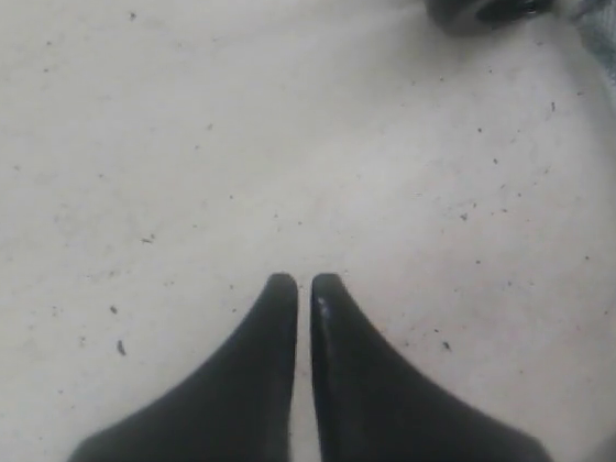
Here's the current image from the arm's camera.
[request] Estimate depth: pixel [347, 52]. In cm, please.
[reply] 16.8 cm
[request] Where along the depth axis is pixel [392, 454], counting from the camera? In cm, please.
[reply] 6.4 cm
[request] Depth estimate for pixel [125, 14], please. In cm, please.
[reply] 15.6 cm
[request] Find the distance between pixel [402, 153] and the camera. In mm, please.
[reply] 167 mm
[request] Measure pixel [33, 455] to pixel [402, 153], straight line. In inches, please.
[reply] 5.1 in
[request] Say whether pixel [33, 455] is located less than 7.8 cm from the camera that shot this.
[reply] no
